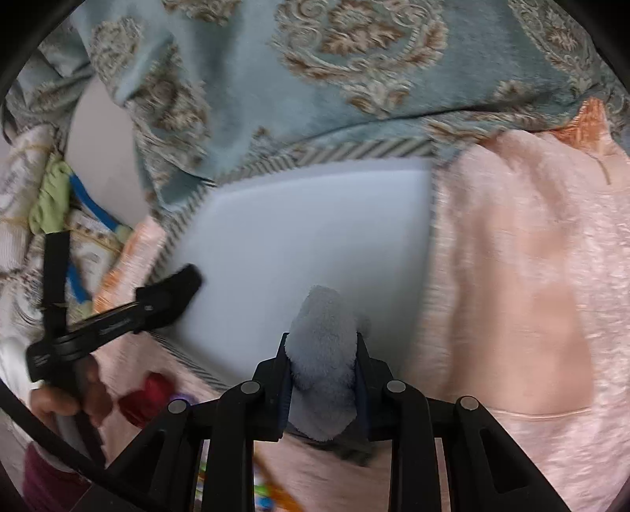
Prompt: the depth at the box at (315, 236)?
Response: 21.2 cm

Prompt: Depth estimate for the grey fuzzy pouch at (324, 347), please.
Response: 10.2 cm

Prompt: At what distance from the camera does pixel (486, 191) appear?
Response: 14.3 cm

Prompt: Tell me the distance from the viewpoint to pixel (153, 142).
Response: 28.8 cm

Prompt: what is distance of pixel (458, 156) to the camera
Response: 17.7 cm

